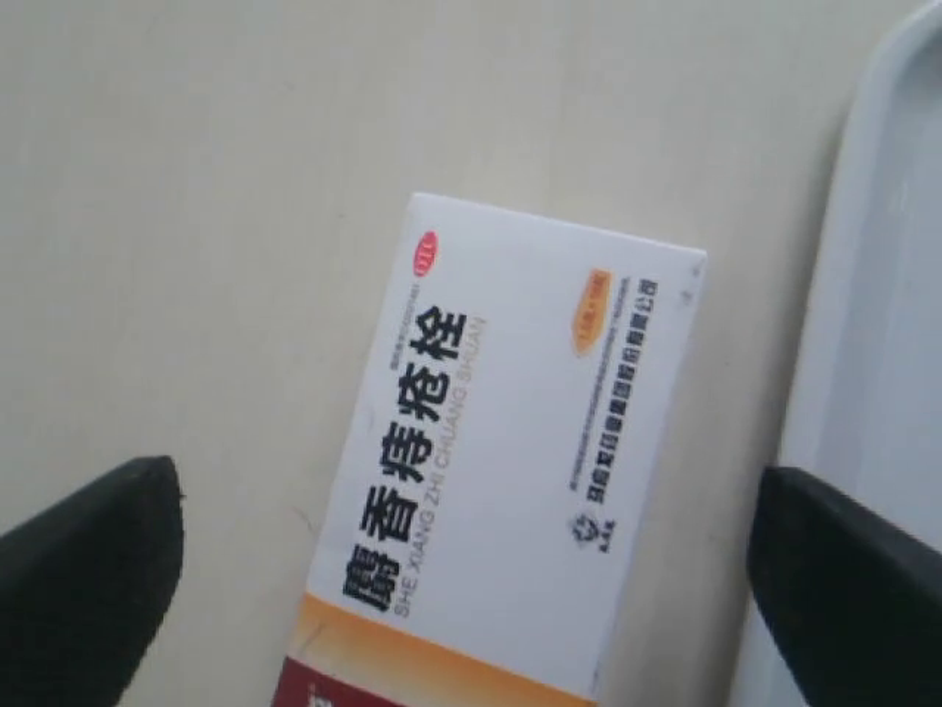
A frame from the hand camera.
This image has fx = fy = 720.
Query: What is the remaining forward travel for the fingers to reach the medicine box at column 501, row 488 in centimetres? A rough figure will do. Tell me briefly.
Result: I'd say 1 cm.
